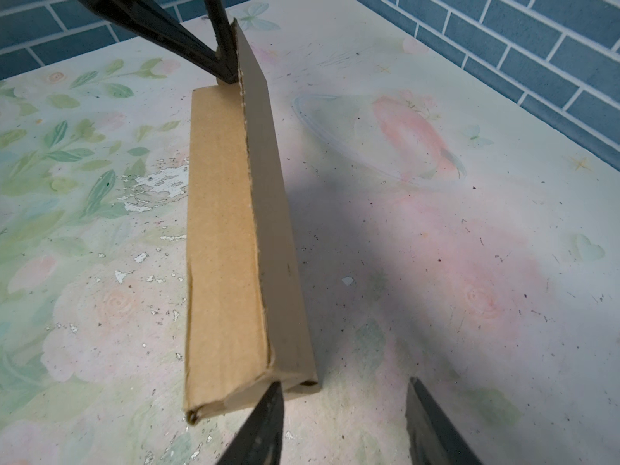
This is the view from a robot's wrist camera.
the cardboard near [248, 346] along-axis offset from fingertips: 0.4 in.
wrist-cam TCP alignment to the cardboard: 1.3 in left; 0.4 in up.
